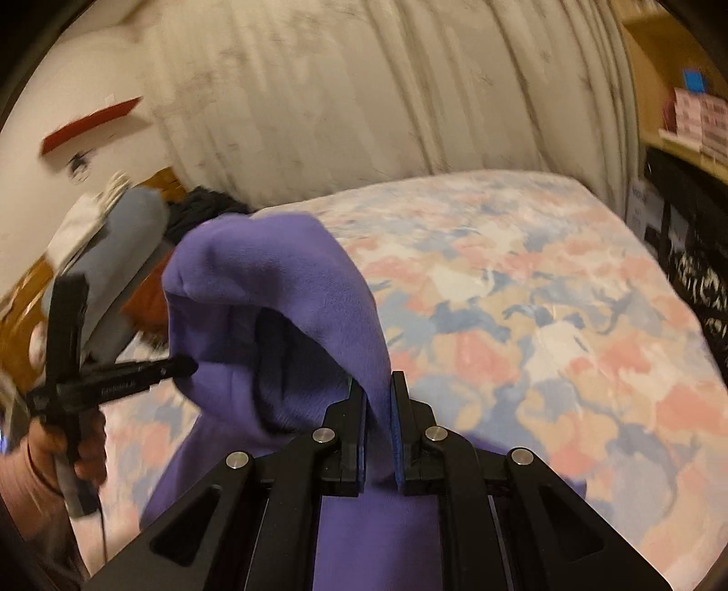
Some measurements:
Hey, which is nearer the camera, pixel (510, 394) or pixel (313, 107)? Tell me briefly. Of pixel (510, 394) and pixel (313, 107), the lower depth value goes to pixel (510, 394).
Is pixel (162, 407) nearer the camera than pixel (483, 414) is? no
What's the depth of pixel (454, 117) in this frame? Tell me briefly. Pixel (454, 117) is at a depth of 951 mm.
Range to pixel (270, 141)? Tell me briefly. In camera coordinates, pixel (270, 141) has a depth of 1203 mm.
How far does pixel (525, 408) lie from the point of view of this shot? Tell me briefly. The z-distance from the camera to pixel (525, 408) is 281 mm.
